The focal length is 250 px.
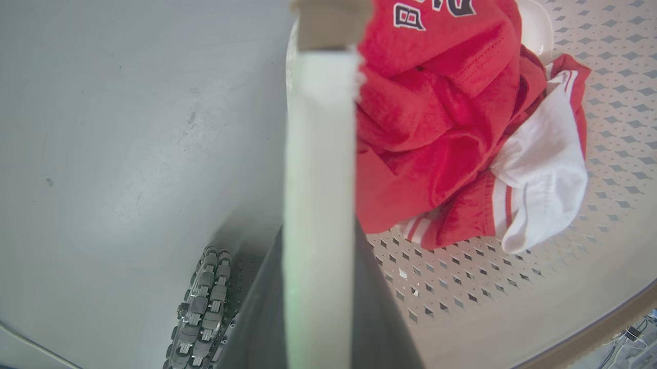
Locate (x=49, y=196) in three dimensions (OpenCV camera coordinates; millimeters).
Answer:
(-444, 34, 377)

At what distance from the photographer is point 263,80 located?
41.5cm

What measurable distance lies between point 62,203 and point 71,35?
10.05 inches

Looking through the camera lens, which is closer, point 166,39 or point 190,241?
point 166,39

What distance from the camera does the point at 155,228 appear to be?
17.57 inches

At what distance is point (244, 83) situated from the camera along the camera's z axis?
41.1 centimetres

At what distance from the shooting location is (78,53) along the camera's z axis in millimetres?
344

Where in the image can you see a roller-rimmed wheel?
(203, 307)

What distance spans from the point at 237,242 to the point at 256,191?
112mm

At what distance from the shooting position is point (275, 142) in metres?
0.447

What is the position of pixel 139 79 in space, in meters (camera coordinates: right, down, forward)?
(-0.283, -0.145, 0.367)

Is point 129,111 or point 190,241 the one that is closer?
point 129,111

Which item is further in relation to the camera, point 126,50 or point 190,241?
point 190,241

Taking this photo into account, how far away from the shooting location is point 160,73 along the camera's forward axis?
0.372 m

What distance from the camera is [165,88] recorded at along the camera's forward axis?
0.376 meters

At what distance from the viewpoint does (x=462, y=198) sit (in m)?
0.205

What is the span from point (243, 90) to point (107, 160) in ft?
0.792

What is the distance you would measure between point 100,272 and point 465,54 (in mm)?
616
